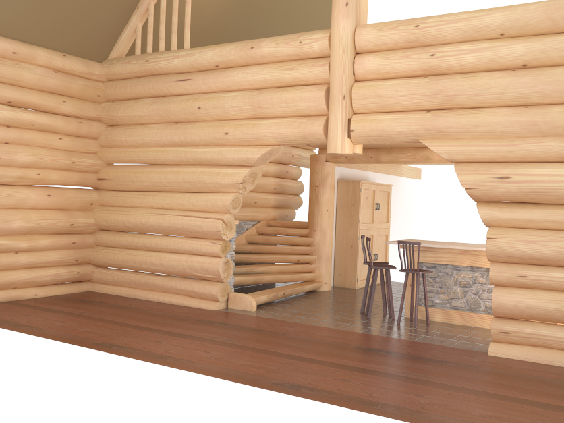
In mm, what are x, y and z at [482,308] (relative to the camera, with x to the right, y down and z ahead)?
(3172, 1536, 9367)

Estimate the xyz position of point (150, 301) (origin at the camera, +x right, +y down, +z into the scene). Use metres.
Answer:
(-2.33, 1.60, 10.70)

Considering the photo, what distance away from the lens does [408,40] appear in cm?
835

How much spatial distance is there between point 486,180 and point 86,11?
7459 mm

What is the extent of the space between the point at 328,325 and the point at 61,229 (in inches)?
209

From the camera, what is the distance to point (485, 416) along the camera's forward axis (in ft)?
17.3

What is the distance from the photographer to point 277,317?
31.4 feet

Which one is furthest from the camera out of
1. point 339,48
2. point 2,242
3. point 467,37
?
point 2,242

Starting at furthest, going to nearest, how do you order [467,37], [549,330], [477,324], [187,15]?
1. [187,15]
2. [477,324]
3. [467,37]
4. [549,330]

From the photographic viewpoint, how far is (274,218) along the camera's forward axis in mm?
13607

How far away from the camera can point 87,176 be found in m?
11.5

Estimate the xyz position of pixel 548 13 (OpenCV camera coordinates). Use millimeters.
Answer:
(3287, -2441, 7324)

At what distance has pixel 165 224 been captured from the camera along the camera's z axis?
10.6 meters

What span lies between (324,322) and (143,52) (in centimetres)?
665

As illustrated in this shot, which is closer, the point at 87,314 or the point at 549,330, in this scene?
the point at 549,330

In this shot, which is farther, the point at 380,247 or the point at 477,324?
the point at 380,247

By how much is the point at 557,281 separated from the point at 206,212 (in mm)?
5677

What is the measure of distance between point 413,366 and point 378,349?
81cm

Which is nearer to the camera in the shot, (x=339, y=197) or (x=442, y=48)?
(x=442, y=48)

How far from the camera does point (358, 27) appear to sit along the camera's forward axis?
8762mm

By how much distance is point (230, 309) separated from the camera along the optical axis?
33.4 feet

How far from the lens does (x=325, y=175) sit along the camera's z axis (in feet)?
41.9

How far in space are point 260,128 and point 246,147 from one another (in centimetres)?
43
